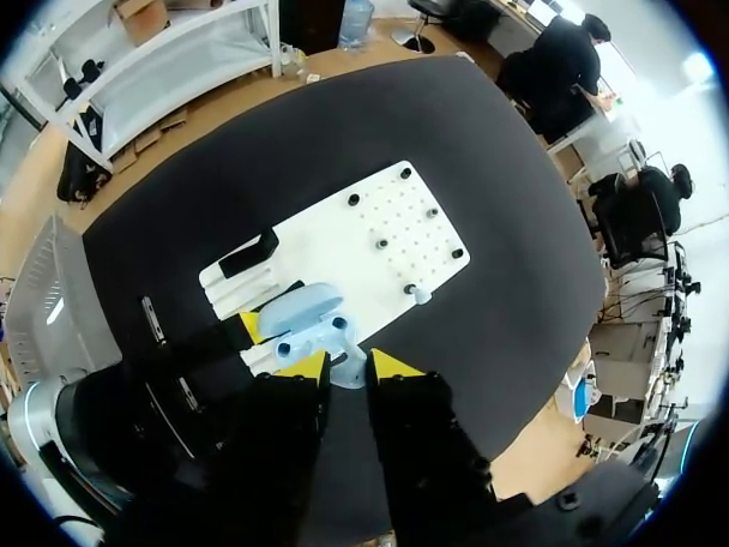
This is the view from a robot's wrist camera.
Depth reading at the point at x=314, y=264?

From the lens, the point at x=314, y=264 is about 271 mm away.

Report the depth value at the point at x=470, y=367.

Judging by eye, the point at x=470, y=367 is 304 mm from the camera.

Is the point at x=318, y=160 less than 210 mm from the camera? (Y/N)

N.

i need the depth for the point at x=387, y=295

Seen from the camera, the point at x=387, y=295 lies at a depth of 285 mm.

